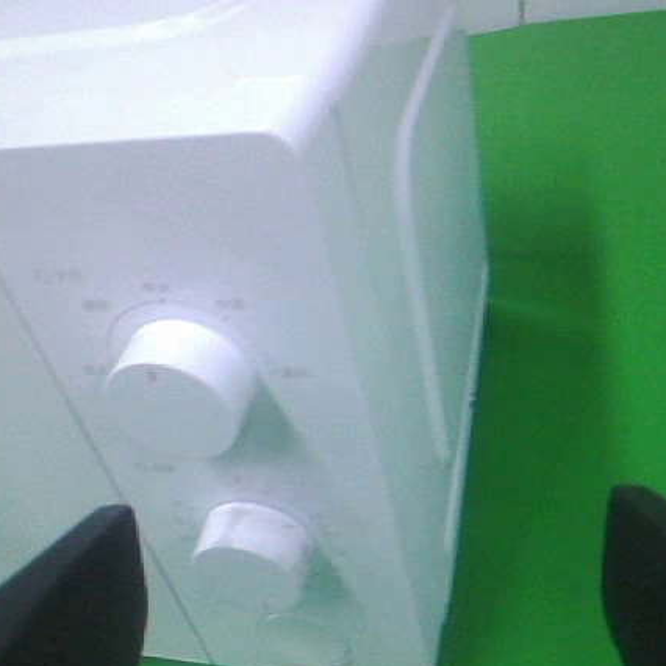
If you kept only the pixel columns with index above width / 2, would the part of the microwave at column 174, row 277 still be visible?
no
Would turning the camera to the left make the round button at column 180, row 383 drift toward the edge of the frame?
no
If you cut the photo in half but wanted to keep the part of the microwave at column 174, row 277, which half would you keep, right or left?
left
